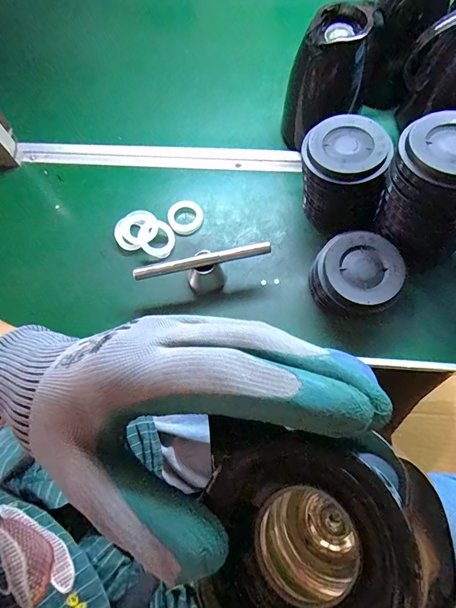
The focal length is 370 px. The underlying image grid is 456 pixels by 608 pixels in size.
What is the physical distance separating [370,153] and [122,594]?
58.2 cm

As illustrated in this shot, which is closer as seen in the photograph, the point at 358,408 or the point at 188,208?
the point at 358,408

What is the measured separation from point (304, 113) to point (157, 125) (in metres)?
0.55

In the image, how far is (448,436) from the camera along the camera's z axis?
0.49 meters

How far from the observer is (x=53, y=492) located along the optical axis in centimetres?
35.3

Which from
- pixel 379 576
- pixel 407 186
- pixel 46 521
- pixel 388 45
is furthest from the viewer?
pixel 388 45

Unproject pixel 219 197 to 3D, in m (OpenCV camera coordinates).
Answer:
(-0.015, -0.185, 0.632)

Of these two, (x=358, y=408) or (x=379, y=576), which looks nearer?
(x=358, y=408)

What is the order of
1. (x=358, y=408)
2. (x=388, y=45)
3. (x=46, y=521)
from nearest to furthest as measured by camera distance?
1. (x=358, y=408)
2. (x=46, y=521)
3. (x=388, y=45)

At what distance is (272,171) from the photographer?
666mm

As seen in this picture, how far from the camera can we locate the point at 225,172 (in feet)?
2.17

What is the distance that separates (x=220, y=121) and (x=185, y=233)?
0.60 m

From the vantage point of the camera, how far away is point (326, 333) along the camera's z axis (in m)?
0.59

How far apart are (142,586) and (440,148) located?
1.898 ft

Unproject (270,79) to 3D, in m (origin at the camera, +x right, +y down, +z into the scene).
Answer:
(0.121, -0.633, 1.026)

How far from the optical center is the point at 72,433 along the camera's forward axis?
0.14 metres

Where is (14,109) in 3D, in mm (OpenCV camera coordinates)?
(-371, -339, 632)

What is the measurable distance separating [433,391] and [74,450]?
54.5 cm

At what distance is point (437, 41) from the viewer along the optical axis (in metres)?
0.54

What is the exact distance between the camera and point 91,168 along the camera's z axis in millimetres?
664

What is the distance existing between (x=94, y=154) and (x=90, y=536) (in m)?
0.59

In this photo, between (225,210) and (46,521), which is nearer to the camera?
(46,521)

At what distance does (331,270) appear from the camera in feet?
1.72
